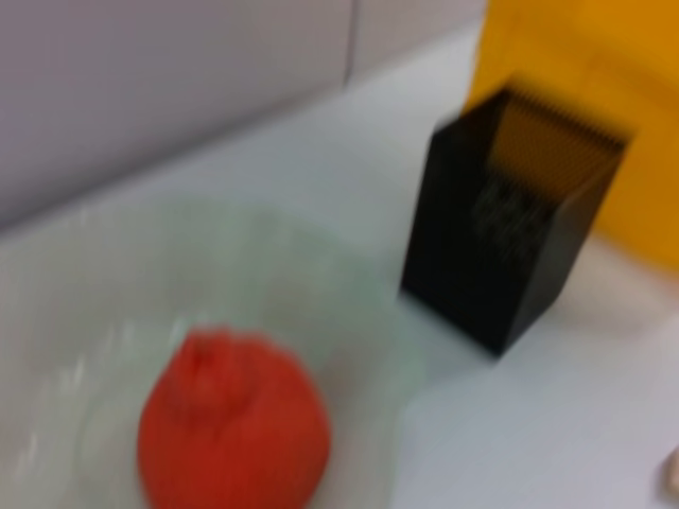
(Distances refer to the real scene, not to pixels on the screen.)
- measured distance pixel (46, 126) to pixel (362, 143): 25.3cm
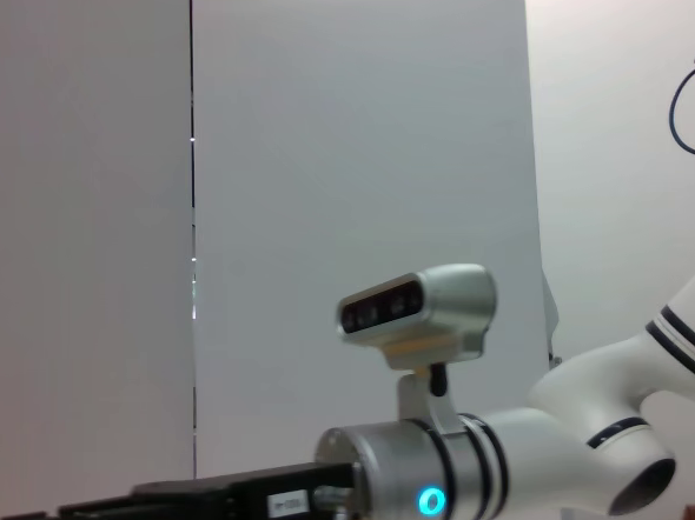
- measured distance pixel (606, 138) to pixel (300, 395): 144.5cm
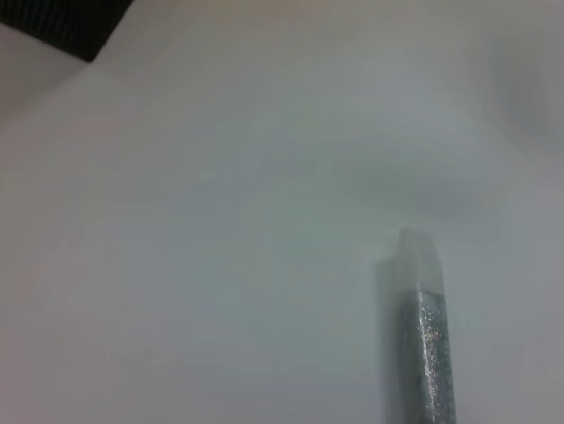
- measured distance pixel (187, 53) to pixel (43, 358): 11.8cm
